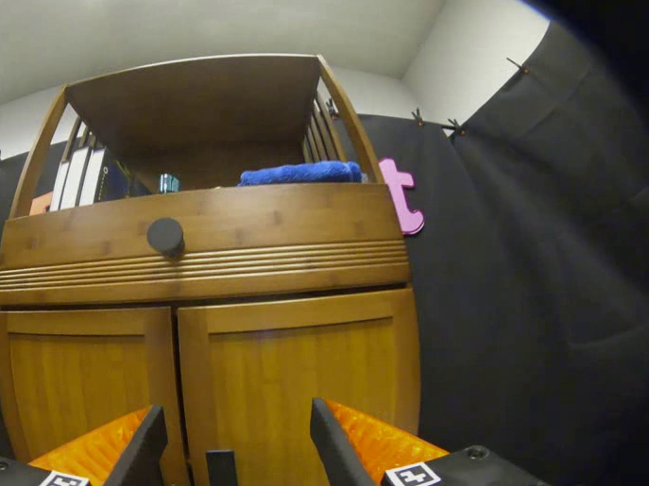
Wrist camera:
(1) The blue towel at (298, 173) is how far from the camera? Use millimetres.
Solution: 462 millimetres.
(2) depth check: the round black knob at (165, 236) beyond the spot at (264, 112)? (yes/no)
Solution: No.
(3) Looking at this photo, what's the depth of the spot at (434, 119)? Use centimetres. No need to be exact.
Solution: 191 centimetres.
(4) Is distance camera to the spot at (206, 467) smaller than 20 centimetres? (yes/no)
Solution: No.
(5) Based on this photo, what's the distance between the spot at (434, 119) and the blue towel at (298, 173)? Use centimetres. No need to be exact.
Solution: 191 centimetres.
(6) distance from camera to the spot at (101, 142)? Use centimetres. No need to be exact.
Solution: 62 centimetres.
